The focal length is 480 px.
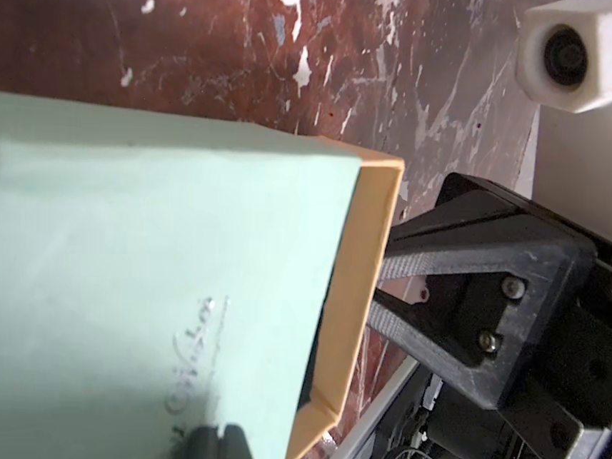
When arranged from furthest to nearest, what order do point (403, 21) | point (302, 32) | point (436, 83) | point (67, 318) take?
1. point (436, 83)
2. point (403, 21)
3. point (302, 32)
4. point (67, 318)

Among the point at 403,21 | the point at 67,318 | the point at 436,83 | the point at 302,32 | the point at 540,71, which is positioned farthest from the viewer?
the point at 436,83

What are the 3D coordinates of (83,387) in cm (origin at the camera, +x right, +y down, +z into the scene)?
(-3.1, 2.0, 6.4)

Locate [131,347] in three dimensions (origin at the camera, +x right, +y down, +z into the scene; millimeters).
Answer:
(-26, 16, 70)

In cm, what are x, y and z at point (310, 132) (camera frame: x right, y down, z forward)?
(0.0, -3.2, 17.0)

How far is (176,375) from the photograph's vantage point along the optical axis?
8.2 cm

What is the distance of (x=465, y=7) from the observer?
0.275 m

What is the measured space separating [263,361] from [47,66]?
7.2cm

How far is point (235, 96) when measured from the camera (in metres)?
0.128

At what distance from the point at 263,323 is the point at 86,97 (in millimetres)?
57

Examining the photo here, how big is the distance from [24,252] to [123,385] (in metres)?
0.029

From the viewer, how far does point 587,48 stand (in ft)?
0.538

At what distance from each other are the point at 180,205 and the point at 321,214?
4.7 cm

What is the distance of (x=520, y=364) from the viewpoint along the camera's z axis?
0.642 ft

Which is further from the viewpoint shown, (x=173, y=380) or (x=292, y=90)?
(x=292, y=90)

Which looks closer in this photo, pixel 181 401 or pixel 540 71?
pixel 181 401

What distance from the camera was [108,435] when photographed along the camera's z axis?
0.071 m

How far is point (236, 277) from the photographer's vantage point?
8.8cm

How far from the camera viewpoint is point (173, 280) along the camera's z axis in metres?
0.073

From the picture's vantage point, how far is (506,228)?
0.612 ft

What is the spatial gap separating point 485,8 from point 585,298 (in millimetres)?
185

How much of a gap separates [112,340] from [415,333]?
0.467ft
